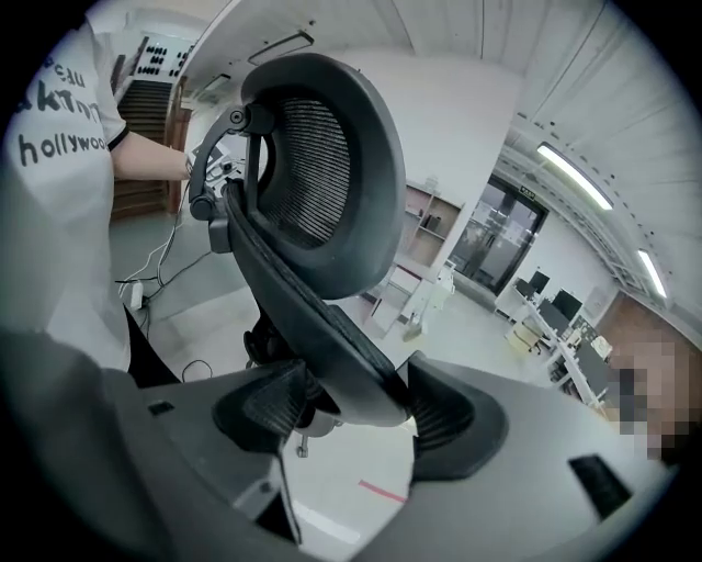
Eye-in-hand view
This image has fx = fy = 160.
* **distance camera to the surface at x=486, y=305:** 129.2 inches
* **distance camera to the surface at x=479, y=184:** 42.6 inches
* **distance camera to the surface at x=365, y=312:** 62.8 inches
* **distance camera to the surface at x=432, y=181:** 48.2 inches
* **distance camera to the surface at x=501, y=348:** 82.3 inches
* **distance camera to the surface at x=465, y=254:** 137.0 inches
